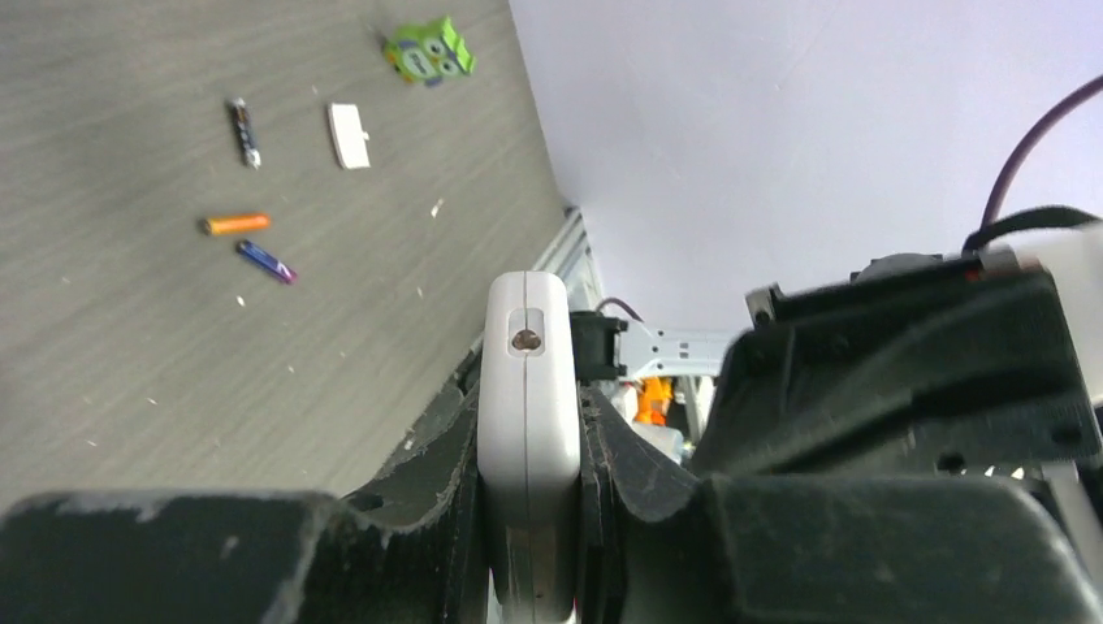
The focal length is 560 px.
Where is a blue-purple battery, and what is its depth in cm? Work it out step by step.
Position in the image: (250, 250)
Edge pixels: (239, 243), (294, 280)
Span in pixels = √((294 − 239)² + (280 − 243)²) = 66 px
True span ≈ 4.3 cm
Distance = focal length × true span ÷ span in pixels = 560 × 4.3 ÷ 66 = 36.5 cm
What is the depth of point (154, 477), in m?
0.320
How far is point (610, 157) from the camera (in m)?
0.816
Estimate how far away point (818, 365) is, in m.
0.204
